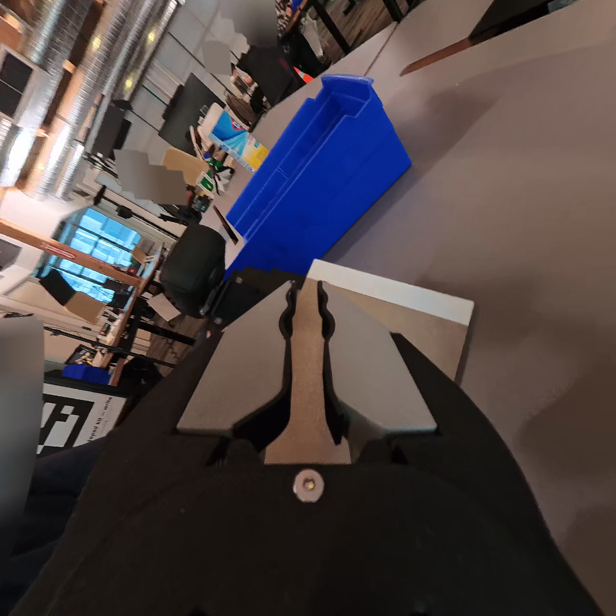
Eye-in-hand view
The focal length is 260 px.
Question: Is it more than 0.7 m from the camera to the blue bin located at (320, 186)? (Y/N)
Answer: N

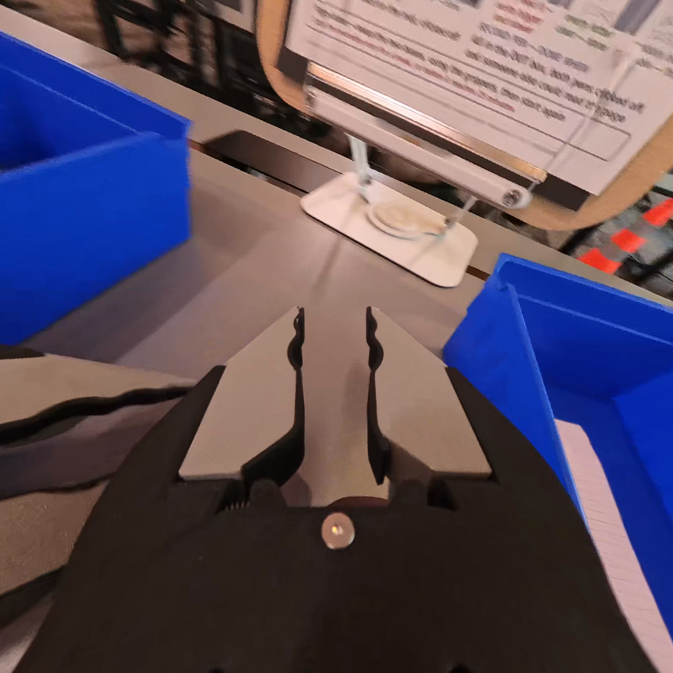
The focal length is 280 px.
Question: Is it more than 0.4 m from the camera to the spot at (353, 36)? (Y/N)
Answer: N

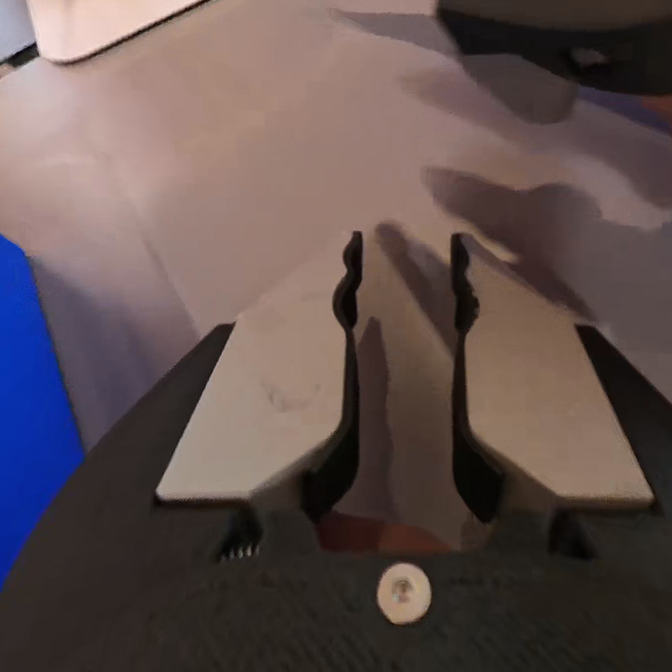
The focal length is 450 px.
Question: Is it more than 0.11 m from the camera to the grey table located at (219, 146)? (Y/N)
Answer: Y

